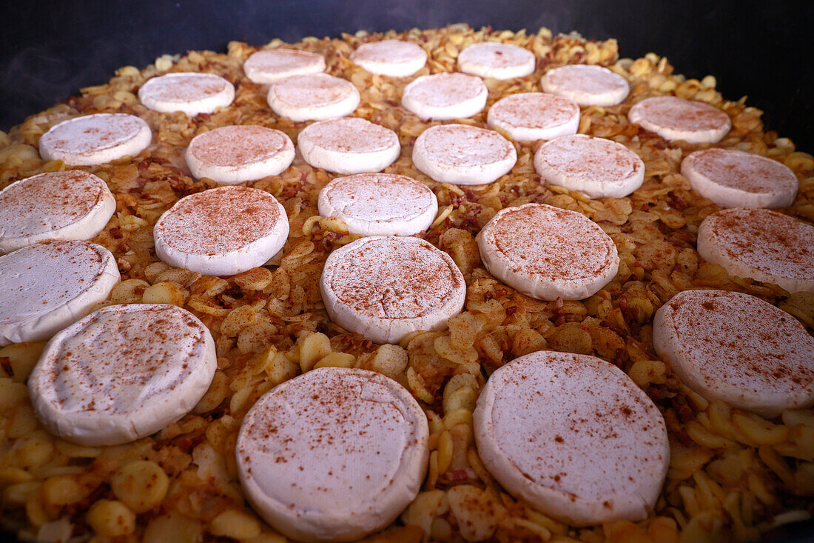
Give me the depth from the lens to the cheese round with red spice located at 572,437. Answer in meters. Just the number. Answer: 0.386
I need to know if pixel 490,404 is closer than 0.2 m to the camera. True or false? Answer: False
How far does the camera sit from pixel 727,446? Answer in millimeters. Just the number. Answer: 392
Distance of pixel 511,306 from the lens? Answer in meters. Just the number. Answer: 0.473
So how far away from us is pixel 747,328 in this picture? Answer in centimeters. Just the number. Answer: 45.0
